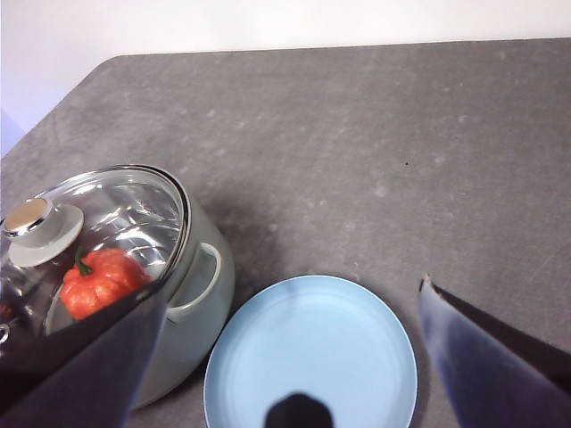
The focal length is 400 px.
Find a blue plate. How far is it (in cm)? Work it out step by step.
Pixel: (319, 338)
Endpoints: (212, 351), (412, 351)
Size in the image = 412 − 212 = 200 px
Physical size ≈ 19.8 cm
Distance from the camera = focal length × physical size / size in the image = 400 × 19.8 / 200 = 39.6 cm
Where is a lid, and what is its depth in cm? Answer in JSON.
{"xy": [134, 209], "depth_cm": 48.9}
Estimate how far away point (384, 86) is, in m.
0.65
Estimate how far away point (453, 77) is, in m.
0.62
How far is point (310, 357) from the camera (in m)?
0.41
